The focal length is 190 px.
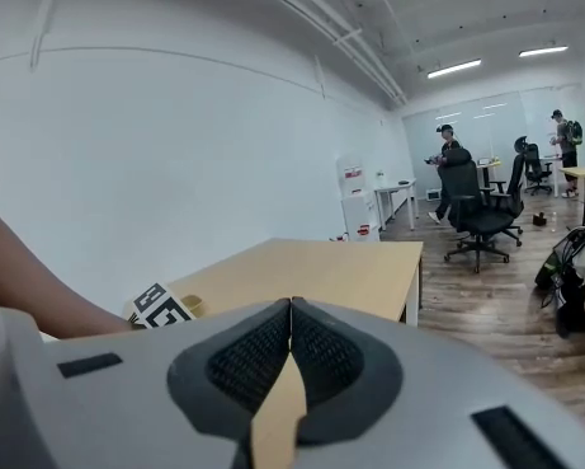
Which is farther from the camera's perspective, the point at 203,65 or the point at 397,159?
the point at 397,159

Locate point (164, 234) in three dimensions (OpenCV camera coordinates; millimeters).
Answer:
(-650, 18, 879)

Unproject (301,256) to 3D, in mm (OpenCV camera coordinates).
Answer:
(45, 110, 976)

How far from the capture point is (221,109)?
1024mm

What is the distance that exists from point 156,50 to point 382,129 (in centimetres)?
405.9

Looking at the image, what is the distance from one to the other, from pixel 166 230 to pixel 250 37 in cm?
165.3

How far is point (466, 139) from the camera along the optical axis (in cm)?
303.4

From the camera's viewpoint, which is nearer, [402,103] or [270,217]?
[270,217]

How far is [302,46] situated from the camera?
1543 millimetres

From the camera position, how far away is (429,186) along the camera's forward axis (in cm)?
404.6

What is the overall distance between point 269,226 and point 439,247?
6.609ft

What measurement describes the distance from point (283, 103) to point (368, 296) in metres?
1.590

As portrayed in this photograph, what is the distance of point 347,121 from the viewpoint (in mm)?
2235

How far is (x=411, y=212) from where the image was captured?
2.688 m

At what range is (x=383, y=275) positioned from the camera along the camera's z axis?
62.3 centimetres

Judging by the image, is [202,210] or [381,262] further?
[202,210]

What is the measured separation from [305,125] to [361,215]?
1124 millimetres

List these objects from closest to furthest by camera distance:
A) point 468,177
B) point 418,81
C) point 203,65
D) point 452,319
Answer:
1. point 203,65
2. point 452,319
3. point 468,177
4. point 418,81

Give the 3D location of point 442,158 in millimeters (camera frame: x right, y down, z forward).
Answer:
(1529, -719, 1540)

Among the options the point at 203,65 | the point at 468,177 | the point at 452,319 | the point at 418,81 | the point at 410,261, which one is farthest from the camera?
the point at 418,81

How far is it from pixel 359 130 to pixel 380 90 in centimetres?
237.0

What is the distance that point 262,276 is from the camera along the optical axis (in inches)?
32.68

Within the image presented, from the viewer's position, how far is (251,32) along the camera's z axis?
42.35 inches
